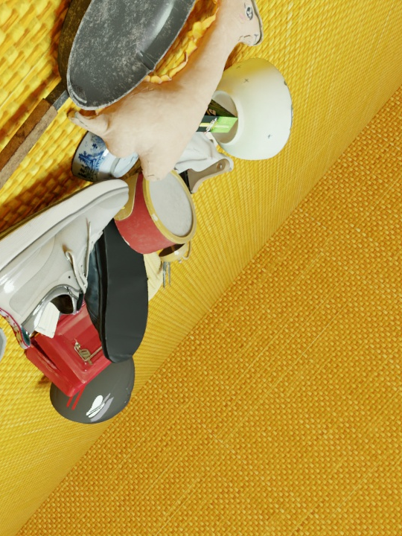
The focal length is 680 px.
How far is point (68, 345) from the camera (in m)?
1.179
